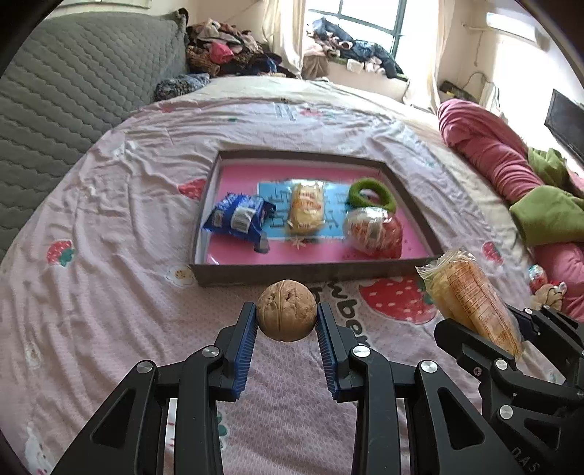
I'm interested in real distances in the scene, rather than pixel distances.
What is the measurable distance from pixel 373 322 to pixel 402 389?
16.1 cm

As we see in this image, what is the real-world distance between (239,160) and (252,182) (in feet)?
0.188

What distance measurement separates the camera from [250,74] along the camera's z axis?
50.09 inches

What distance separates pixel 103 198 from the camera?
11.04 inches

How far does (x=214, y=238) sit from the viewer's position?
0.838ft

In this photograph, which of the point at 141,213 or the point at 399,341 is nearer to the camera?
the point at 399,341

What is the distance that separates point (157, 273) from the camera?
8.59 inches

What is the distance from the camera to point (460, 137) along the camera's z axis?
60.1 cm

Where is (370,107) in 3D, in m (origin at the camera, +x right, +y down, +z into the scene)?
(0.386, -0.673, 0.860)

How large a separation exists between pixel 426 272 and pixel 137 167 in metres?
0.465

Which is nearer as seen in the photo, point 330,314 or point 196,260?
point 330,314

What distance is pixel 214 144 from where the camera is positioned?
15.45 inches

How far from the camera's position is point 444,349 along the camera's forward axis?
0.097 metres

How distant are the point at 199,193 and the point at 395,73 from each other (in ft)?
9.778

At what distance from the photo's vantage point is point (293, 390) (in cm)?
16.3

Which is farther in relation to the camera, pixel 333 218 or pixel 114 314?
pixel 333 218

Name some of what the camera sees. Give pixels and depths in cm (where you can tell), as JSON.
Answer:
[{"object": "round tan walnut", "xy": [287, 310], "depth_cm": 10.6}, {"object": "clear-wrapped yellow cake", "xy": [307, 208]}, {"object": "red-and-white foil egg", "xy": [374, 231], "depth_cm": 23.2}, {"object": "blue crinkled snack packet", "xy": [239, 219], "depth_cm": 24.4}, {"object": "pink floor", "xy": [298, 254], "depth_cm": 25.7}, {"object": "green fuzzy ring", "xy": [372, 194]}]

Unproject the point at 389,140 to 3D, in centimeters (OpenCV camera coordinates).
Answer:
(27.2, -29.6, 51.7)
